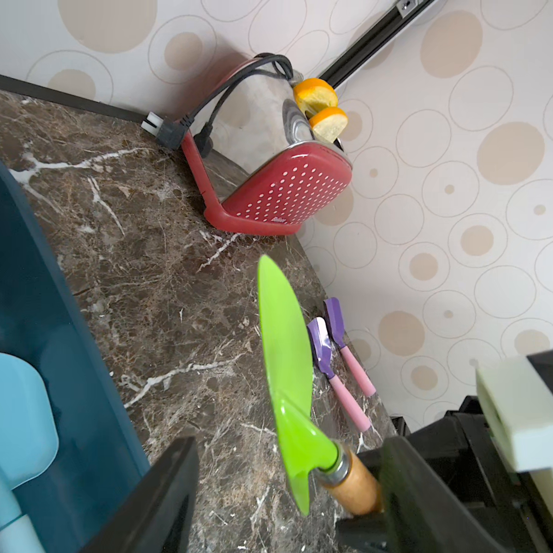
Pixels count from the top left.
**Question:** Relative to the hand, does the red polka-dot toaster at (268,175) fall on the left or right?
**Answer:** left

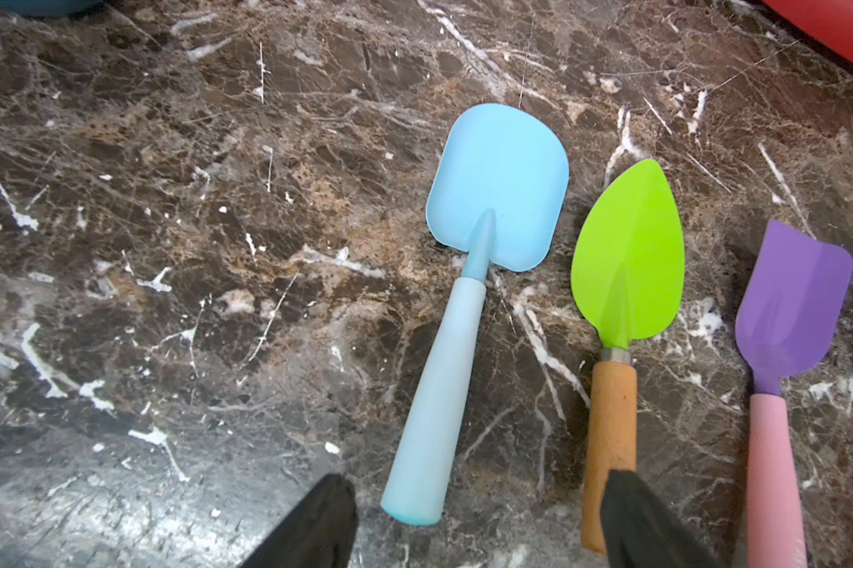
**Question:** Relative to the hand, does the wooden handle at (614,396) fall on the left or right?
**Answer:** right

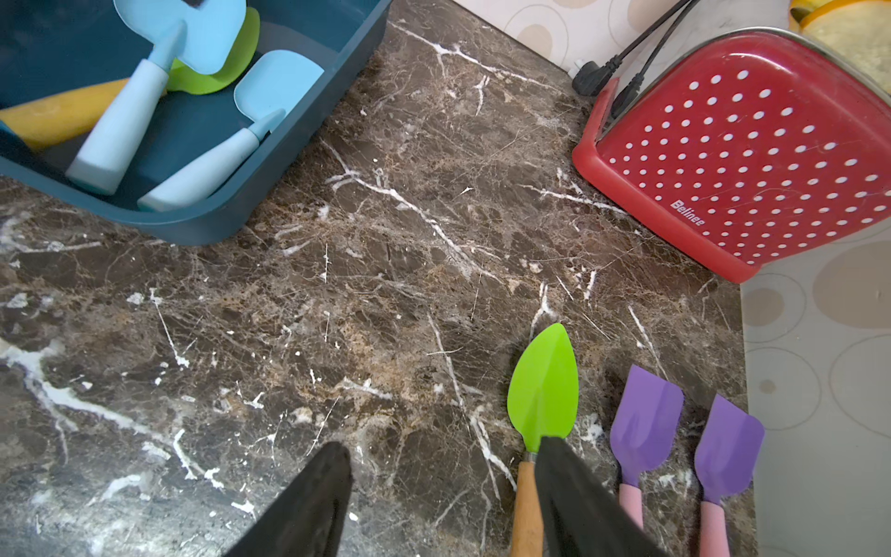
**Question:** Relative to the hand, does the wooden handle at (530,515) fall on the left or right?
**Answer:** right

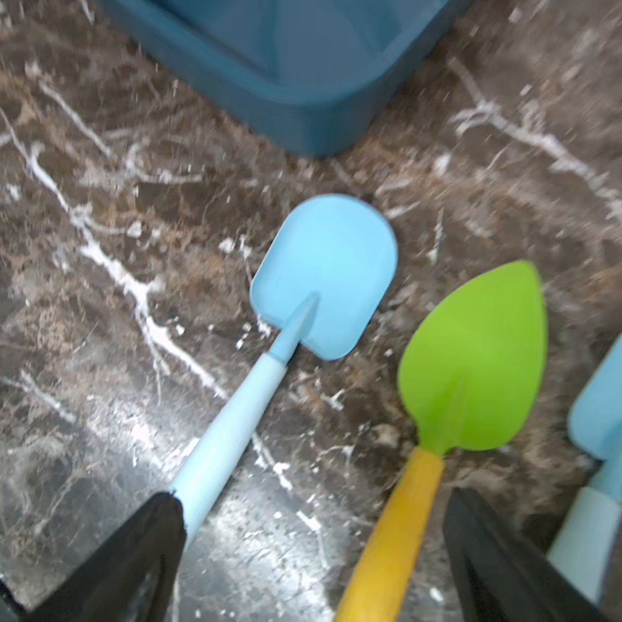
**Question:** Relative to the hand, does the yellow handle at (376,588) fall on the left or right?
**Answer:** right

